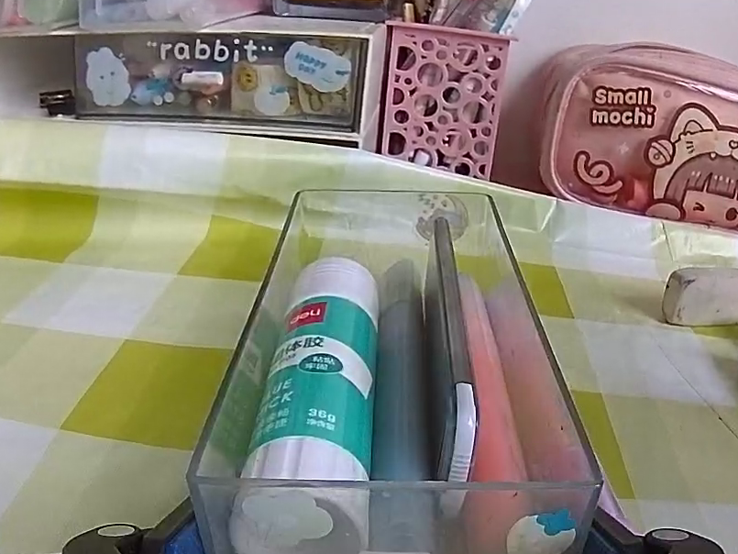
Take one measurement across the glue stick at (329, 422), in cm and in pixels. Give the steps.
Real size ≈ 2.5 cm
Opposite edges: (256, 419), (371, 424)
Apparent size = √((371 − 256)² + (424 − 419)²) = 115 px
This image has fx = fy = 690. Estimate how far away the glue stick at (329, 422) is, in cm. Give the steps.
Distance from the camera = focal length × real size ÷ apparent size = 690 × 2.5 ÷ 115 = 15.0 cm
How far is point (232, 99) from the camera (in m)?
0.299
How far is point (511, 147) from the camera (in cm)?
43.9
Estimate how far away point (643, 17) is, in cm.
40.5
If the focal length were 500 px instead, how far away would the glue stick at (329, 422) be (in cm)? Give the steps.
Distance from the camera = focal length × real size ÷ apparent size = 500 × 2.5 ÷ 115 = 10.9 cm
